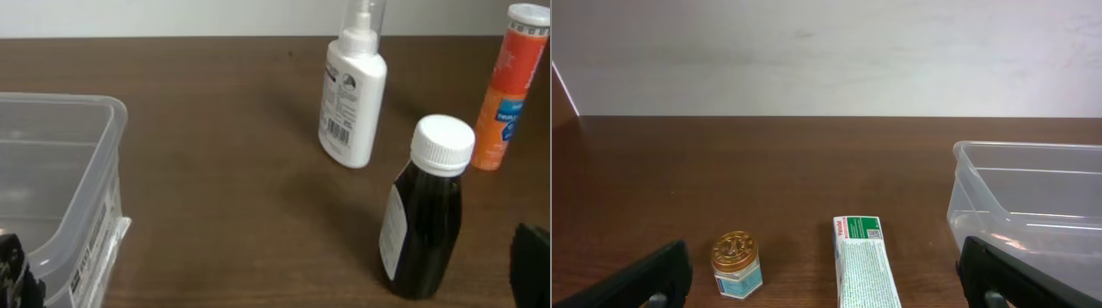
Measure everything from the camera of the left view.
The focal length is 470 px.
How far into the scene is the white cap at column 442, row 145, counting from the camera? Measure in mm. Just the number.
235
How far into the scene is the orange tube at column 510, row 88, counting from the camera? Measure in mm. Just the number.
358
Relative to the hand, does the orange tube at column 510, row 88 fall on the left or right?
right
Lateral offset direction of the white cap at column 442, row 145 relative to the TCP: left or right?
right
